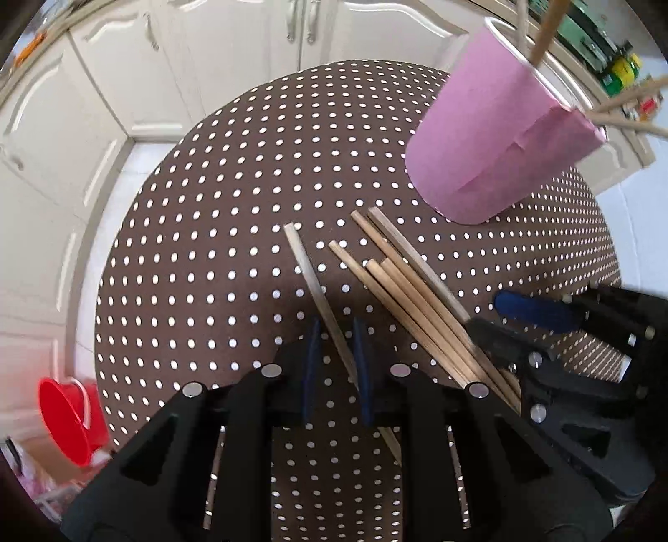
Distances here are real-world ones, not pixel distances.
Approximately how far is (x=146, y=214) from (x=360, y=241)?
137 millimetres

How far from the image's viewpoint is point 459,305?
14.0 centimetres

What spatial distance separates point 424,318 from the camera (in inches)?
5.34

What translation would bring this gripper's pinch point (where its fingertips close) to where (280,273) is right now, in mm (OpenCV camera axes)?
(-29, -26, 4)

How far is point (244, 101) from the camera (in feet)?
0.526

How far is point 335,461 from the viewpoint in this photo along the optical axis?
0.369 feet

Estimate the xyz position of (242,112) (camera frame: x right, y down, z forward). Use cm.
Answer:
(-6.8, -10.6, 15.8)

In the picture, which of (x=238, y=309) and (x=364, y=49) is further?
(x=364, y=49)

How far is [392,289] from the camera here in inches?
5.46

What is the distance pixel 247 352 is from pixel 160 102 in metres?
0.915

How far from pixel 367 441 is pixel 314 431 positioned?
31mm

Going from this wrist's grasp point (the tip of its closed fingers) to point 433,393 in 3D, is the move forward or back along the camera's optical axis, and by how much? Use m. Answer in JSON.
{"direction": "back", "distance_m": 0.066}

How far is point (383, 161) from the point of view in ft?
0.530

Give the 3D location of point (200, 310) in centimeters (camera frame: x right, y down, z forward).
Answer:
(-7.3, 2.9, 12.4)

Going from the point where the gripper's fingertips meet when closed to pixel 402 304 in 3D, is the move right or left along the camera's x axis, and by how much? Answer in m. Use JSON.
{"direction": "right", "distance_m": 0.037}

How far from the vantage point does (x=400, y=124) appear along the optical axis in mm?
174

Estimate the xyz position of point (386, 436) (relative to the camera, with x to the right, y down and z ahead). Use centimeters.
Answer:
(2.9, 10.2, 11.9)

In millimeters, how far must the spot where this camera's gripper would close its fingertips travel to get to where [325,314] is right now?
8

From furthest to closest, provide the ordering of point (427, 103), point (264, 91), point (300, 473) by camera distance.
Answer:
point (427, 103)
point (264, 91)
point (300, 473)

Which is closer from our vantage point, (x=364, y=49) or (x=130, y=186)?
(x=364, y=49)

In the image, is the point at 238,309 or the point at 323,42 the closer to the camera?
the point at 238,309

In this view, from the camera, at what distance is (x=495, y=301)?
14.7cm

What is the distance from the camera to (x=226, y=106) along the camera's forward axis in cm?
15.7

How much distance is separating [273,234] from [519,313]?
0.491 ft

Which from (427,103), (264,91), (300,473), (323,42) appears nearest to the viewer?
(300,473)

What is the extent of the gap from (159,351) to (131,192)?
1.052 m

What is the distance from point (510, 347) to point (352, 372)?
3.15 inches
